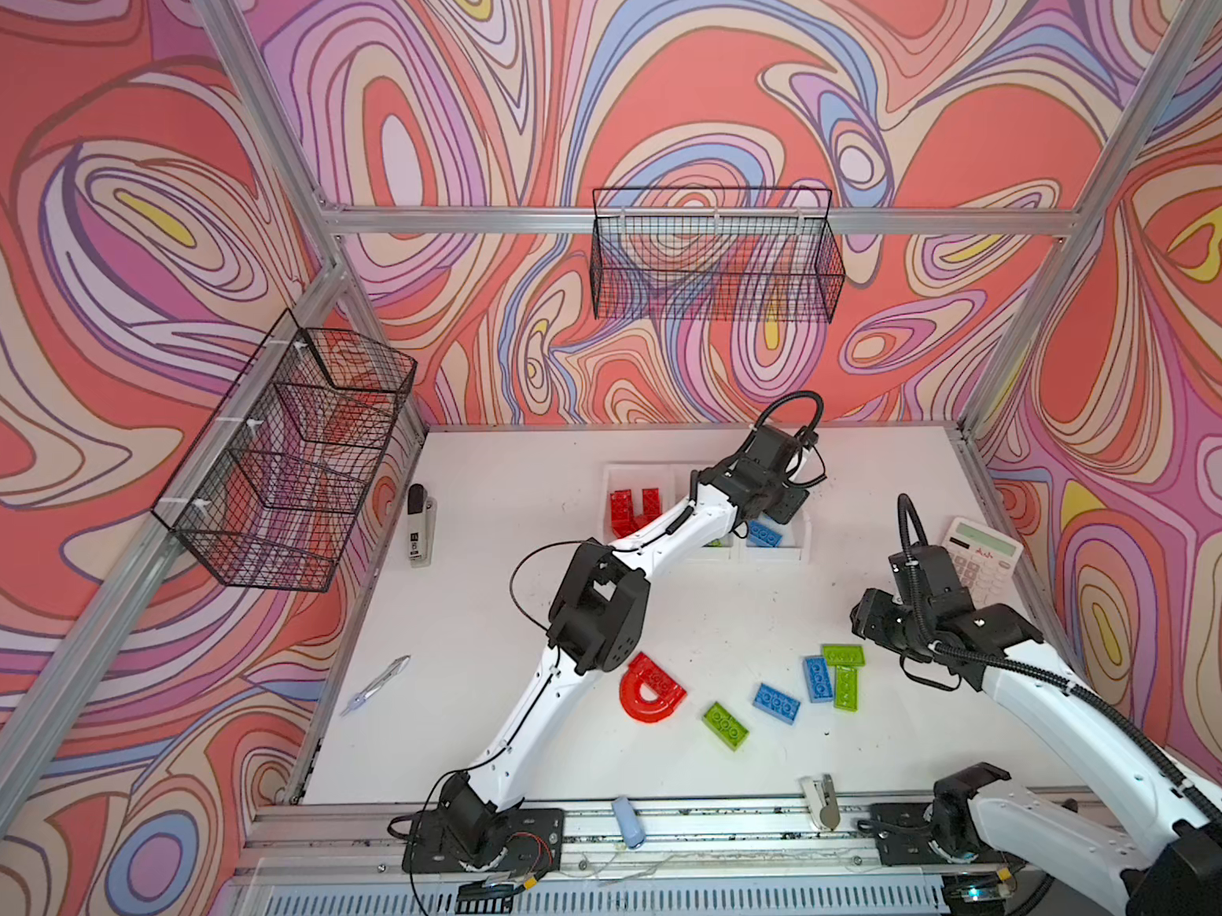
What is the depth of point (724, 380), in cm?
121.2
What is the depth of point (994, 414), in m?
1.210
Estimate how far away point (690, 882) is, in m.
0.721
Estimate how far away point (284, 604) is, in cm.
84.7
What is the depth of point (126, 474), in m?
0.598
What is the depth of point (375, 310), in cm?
104.8
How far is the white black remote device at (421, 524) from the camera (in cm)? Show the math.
Opposite edges: (421, 481), (421, 567)
Physical size ≈ 16.2 cm
Apparent size = 567 − 481 = 86 px
Focal length ≈ 580 px
Distance = focal length × physical size / apparent size = 580 × 16.2 / 86 = 109.3 cm
